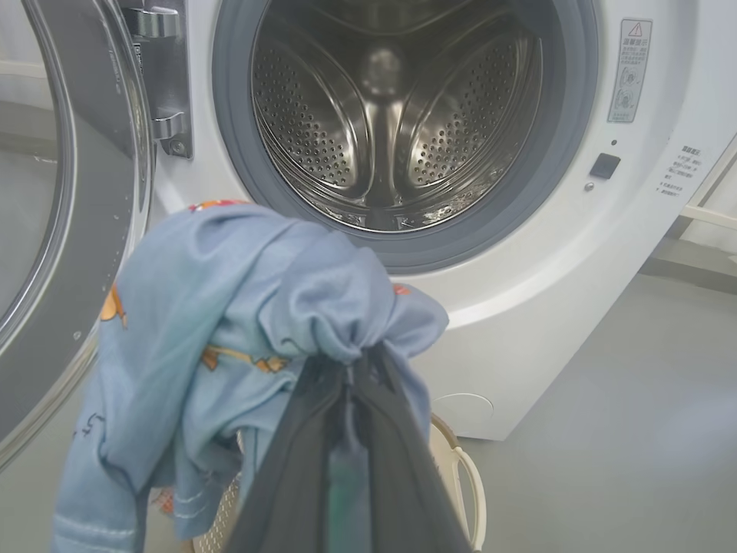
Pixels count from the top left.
I'd like the distance from the camera to the gasket @ <421, 253>. No need to be exact.
about 41 cm
I'd like the distance from the camera to point <633, 107>. No need to be exact.
about 32 cm
I'd like the distance from the camera to point <454, 190>. No need to be exact.
about 41 cm
I'd like the distance from the camera to point <632, 428>. No need to be exact.
about 71 cm
I'd like the distance from the camera to point <389, 249>. No need to be exact.
about 41 cm
I'd like the distance from the camera to point <232, 67>. No need to be exact.
about 29 cm
